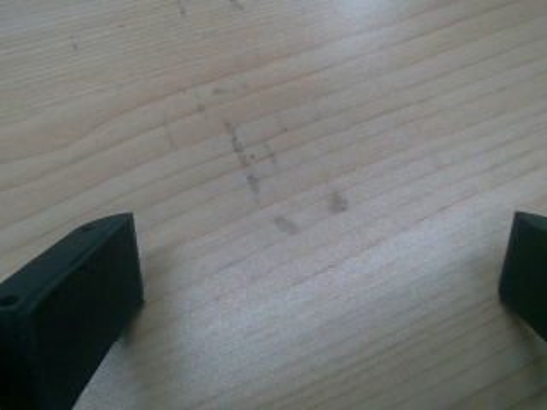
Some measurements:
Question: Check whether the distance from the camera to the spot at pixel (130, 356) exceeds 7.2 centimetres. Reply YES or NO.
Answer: YES.

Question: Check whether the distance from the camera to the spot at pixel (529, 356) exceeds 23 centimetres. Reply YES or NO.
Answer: NO.

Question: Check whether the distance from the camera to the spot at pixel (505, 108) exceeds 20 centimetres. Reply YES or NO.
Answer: NO.

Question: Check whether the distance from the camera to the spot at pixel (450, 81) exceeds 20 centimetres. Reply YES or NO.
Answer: NO.

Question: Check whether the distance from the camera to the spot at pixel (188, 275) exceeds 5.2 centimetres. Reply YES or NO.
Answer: YES.

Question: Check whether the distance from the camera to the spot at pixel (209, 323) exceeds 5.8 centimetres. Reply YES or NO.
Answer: YES.

